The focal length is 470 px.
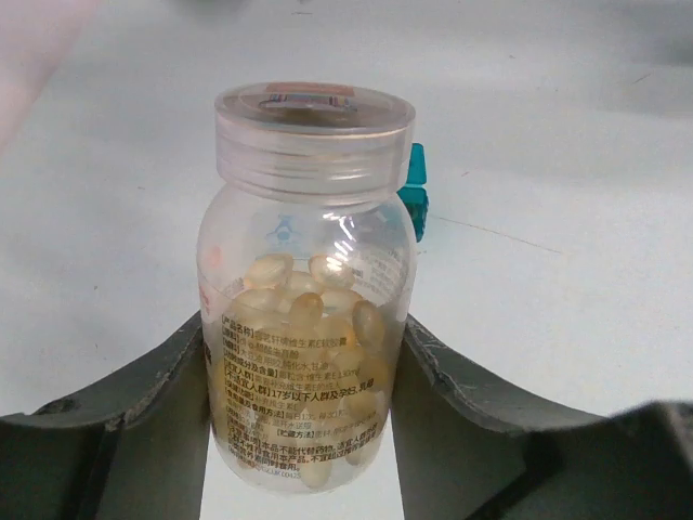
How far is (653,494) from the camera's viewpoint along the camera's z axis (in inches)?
1.49

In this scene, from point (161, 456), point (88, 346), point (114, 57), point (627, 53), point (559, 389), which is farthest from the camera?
point (114, 57)

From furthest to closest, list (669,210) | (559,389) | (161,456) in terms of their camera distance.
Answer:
(669,210) > (559,389) > (161,456)

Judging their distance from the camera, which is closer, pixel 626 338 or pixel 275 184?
pixel 275 184

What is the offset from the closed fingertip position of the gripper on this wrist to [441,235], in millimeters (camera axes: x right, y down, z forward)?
(81, -37, 198)

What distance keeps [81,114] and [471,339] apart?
1.604 feet

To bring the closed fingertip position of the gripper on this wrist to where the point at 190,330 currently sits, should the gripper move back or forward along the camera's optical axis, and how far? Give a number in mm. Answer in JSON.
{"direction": "back", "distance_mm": 33}

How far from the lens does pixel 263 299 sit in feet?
0.31

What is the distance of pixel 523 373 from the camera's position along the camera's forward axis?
0.30 metres

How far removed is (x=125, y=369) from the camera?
0.09m

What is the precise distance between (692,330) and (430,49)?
0.947 feet

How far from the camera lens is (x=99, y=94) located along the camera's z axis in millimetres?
519

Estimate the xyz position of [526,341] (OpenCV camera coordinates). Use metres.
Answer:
(0.114, 0.052, 0.305)

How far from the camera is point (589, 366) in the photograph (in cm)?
29.2

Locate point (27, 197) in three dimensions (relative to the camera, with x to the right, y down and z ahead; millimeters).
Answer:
(-352, -69, 486)

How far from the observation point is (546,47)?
0.38m

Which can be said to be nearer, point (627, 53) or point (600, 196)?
point (600, 196)

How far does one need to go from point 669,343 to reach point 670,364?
1.2 cm

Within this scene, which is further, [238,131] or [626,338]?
[626,338]

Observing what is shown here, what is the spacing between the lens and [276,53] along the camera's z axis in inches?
18.14

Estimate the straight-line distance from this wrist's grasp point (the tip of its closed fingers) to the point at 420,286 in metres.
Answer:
0.20

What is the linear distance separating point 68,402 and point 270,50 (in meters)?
0.46

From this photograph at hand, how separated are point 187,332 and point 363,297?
0.05m

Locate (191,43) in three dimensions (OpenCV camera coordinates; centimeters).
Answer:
(-17.3, -24.0, 50.5)

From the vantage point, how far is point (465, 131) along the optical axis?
1.223ft

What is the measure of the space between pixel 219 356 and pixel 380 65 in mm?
375

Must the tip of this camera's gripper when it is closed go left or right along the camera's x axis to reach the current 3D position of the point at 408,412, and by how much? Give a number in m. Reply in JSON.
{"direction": "right", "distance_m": 0.027}
